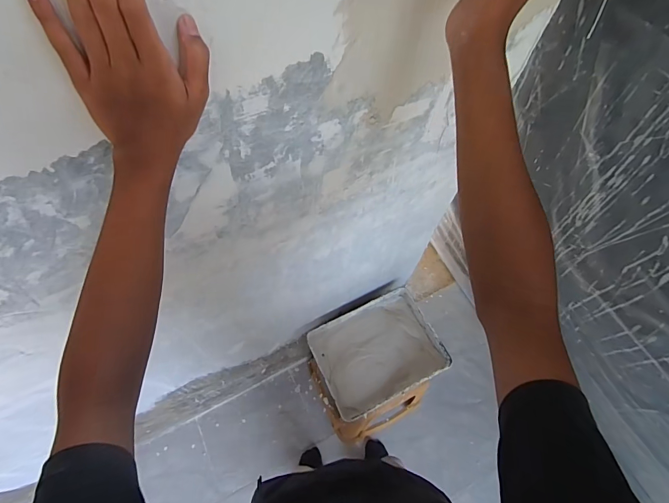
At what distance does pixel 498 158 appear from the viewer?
33.4 cm

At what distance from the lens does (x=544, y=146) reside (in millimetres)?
766

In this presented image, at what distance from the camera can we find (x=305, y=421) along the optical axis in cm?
140.8

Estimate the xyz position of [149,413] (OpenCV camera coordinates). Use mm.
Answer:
(-544, 475, 1070)

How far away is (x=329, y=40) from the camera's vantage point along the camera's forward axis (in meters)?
0.37

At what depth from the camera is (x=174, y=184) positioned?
1.401 ft

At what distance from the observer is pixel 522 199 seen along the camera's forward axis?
0.34 meters

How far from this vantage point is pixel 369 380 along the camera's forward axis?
100.8 cm

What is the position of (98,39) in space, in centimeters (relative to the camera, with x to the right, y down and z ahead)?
(-16.9, -15.1, 26.0)

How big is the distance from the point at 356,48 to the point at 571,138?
1.725 ft

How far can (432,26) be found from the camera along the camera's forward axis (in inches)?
16.10

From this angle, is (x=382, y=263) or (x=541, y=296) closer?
(x=541, y=296)

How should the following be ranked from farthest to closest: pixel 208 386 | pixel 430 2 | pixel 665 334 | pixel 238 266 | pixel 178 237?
1. pixel 208 386
2. pixel 665 334
3. pixel 238 266
4. pixel 178 237
5. pixel 430 2

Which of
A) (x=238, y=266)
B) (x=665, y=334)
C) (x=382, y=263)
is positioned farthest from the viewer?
(x=382, y=263)

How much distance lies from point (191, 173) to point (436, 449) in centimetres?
129.2

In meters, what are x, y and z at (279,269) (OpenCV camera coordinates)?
(-0.110, 0.036, 0.725)

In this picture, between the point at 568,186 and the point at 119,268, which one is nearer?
the point at 119,268

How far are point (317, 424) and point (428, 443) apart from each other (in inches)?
16.32

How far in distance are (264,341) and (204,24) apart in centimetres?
91.9

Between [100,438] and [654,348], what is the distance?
3.208 feet

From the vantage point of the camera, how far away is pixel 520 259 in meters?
0.34

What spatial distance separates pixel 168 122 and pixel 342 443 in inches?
52.94

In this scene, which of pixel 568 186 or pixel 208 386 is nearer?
pixel 568 186
